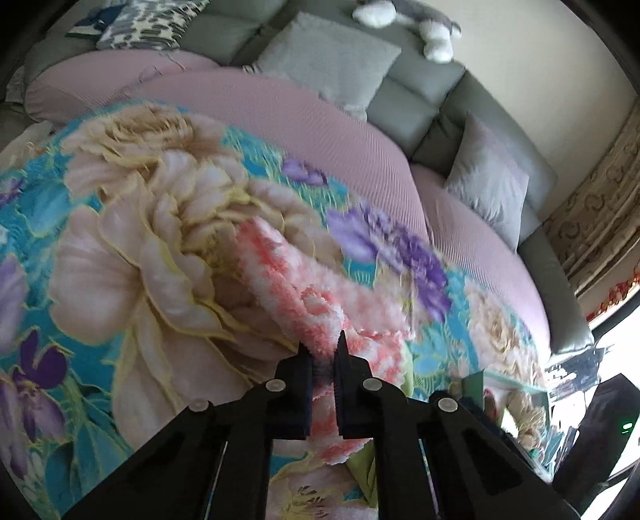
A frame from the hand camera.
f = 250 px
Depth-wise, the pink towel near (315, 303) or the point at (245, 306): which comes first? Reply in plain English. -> Between the point at (245, 306) and the pink towel near (315, 303), the nearer to the camera turns out to be the pink towel near (315, 303).
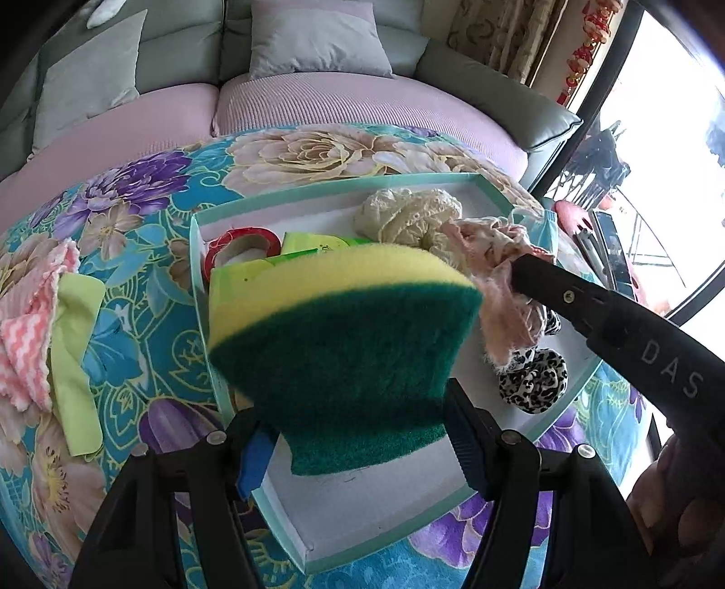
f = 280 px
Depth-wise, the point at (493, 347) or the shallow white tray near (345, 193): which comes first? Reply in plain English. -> Between the shallow white tray near (345, 193) and the point at (493, 347), the nearer to the camera turns out to be the point at (493, 347).
